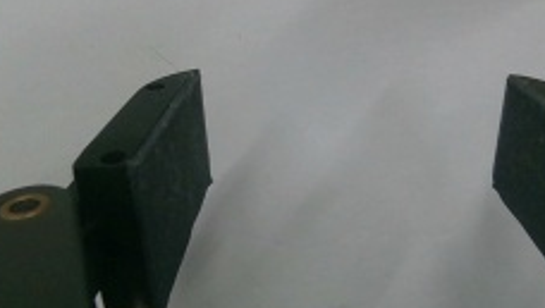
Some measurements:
Prompt: The spot at (486, 204): less than 9 centimeters from camera?
A. No B. Yes
Response: A.

Prompt: How much more distant than the spot at (72, 220) is the spot at (213, 304)?
A. 9.5 centimeters B. 4.5 centimeters C. 19.7 centimeters
Response: B.

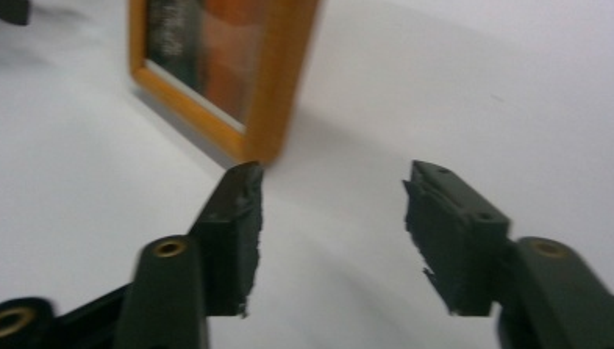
Prompt: The spot at (42, 254): less than 30 centimeters from camera?
A. No B. Yes
Response: B.

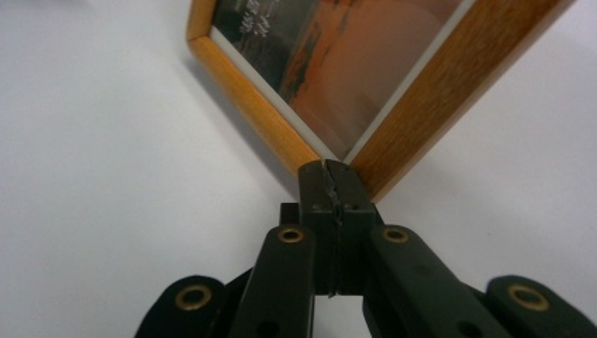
Prompt: The spot at (175, 199): less than 20 centimeters from camera?
A. Yes B. No
Response: A.

